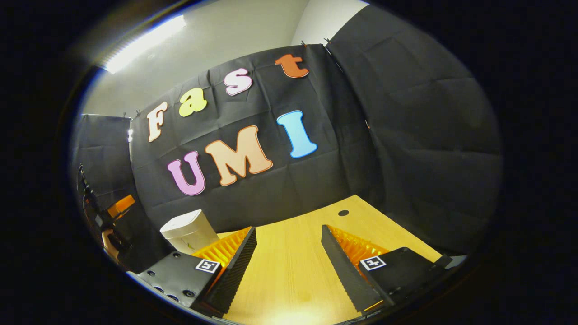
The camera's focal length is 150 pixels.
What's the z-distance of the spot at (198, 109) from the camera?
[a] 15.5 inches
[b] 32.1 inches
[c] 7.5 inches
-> b
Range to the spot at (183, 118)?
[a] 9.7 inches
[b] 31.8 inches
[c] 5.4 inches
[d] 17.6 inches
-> b
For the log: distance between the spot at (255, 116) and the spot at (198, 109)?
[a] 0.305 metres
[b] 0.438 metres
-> b
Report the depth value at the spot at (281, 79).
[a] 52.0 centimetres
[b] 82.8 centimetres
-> b
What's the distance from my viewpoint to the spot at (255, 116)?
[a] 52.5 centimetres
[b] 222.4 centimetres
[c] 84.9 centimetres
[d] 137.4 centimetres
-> c
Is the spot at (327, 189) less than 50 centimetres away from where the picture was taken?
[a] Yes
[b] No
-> b
